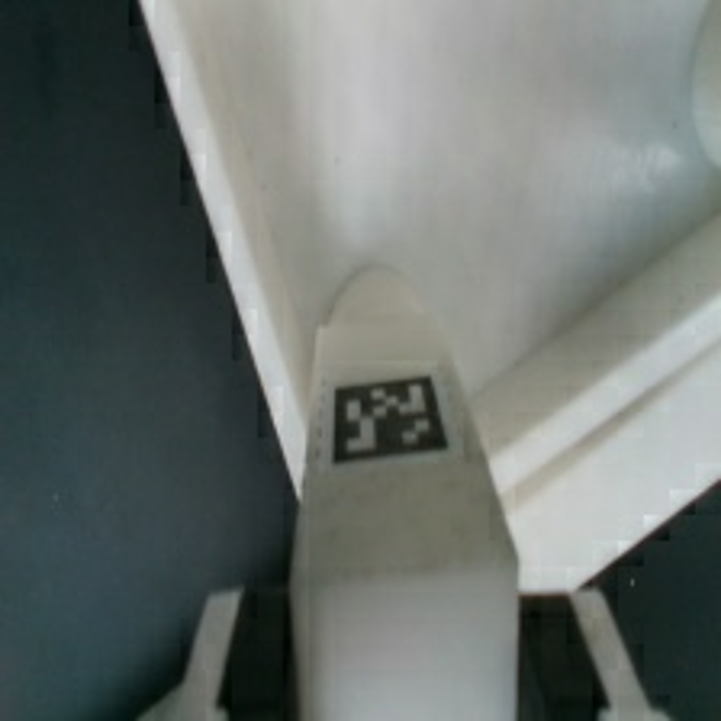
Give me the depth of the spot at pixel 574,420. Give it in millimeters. Approximately 131 mm.
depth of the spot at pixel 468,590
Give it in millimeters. I'd estimate 65 mm.
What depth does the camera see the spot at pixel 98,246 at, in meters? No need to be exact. I'd say 0.15 m.
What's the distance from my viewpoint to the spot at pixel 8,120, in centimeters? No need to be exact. 14 cm.
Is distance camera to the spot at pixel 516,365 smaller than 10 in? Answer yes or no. yes
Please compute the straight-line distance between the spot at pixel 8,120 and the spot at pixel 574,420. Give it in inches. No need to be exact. Straight line: 6 in.
